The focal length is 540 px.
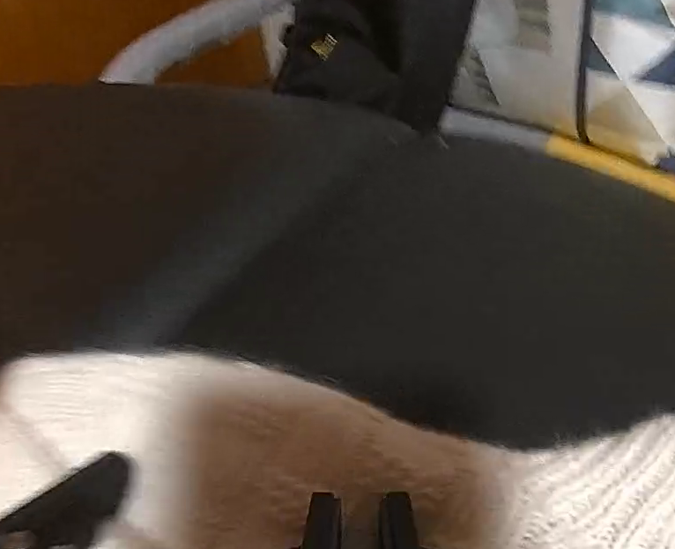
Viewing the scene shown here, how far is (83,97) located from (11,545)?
0.443m

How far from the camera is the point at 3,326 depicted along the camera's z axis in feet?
0.754

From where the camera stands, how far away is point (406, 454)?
13.5cm

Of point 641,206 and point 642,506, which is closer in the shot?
point 642,506

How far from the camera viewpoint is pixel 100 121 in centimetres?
38.2

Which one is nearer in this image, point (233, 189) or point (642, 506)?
point (642, 506)

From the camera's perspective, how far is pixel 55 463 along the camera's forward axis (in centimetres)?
14.6

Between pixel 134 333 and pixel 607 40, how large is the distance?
1.722 ft

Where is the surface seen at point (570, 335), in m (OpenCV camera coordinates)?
(0.074, 0.018, 0.162)

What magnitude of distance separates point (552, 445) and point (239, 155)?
221 mm

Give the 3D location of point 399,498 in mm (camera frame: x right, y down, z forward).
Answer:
(13, 48, 110)

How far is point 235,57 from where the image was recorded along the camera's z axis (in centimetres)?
129.5

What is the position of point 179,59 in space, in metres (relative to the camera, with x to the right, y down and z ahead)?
(-0.185, -0.259, 0.589)

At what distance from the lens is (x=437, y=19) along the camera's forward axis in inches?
19.93

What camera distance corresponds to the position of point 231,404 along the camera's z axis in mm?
158

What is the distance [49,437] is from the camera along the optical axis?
0.154 metres

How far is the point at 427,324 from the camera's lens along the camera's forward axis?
177mm

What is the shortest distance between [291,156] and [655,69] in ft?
1.412

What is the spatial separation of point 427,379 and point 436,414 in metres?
0.014

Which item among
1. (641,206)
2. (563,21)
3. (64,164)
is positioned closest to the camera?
(641,206)

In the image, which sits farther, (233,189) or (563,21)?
(563,21)

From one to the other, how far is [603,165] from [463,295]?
17.87 inches

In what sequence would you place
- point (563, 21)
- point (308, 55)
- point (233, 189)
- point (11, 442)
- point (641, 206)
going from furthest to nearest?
point (308, 55) → point (563, 21) → point (233, 189) → point (641, 206) → point (11, 442)
